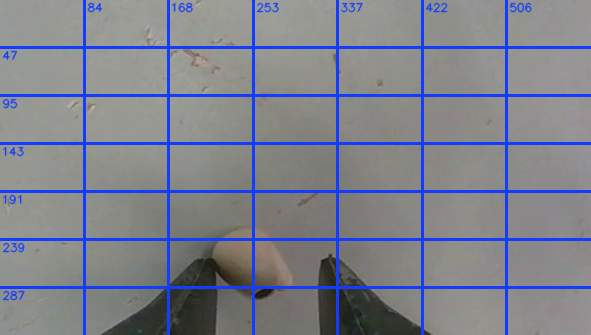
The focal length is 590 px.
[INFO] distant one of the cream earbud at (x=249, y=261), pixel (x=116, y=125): cream earbud at (x=249, y=261)
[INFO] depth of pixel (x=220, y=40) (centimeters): 12.5
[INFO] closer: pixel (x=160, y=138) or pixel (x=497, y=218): pixel (x=160, y=138)
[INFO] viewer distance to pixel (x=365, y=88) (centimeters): 15.7
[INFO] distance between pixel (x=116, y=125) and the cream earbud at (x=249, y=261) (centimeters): 4.6
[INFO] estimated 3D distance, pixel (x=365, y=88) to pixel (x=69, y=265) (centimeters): 8.6
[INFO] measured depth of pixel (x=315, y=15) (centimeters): 13.7
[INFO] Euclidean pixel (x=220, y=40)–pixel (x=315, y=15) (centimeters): 2.5
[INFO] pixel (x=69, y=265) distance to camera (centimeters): 12.4
